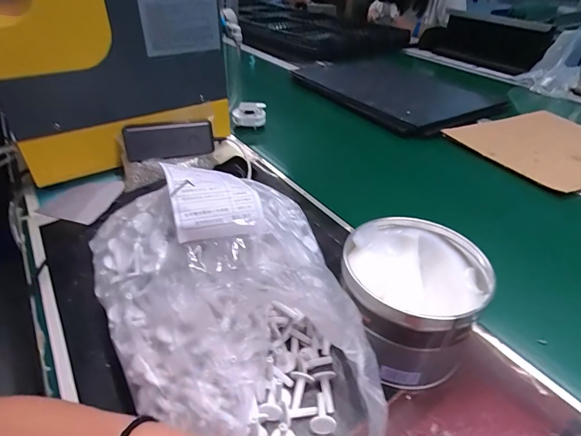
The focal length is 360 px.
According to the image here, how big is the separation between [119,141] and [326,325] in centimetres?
46.3

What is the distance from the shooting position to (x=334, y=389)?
12.86 inches

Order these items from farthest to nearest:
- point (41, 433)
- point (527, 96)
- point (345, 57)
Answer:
point (345, 57)
point (527, 96)
point (41, 433)

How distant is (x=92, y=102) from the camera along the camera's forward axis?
0.90 meters

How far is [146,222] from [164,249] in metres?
0.04

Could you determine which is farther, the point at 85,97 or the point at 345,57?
the point at 345,57

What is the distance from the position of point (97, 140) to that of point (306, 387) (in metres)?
0.46

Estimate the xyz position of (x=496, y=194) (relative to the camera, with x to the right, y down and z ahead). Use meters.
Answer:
(0.394, -0.044, 0.694)

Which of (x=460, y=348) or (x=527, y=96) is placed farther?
(x=527, y=96)

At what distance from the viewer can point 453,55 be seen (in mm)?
1418

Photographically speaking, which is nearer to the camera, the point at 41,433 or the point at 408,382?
the point at 41,433

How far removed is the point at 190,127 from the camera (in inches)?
21.64

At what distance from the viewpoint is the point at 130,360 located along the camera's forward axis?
0.983 feet

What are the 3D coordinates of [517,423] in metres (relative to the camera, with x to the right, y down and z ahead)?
(0.193, 0.175, 0.308)

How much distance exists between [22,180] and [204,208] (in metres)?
0.49

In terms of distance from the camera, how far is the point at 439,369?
1.121ft

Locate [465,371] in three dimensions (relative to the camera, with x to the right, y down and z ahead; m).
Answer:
(0.164, 0.144, 0.339)

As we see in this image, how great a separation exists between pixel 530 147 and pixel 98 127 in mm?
822

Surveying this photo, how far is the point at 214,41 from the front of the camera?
2.027 ft

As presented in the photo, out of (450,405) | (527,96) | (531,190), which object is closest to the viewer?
(450,405)

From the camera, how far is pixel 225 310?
30.8cm

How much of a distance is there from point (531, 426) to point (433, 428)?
0.08 meters

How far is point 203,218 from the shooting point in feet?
0.98
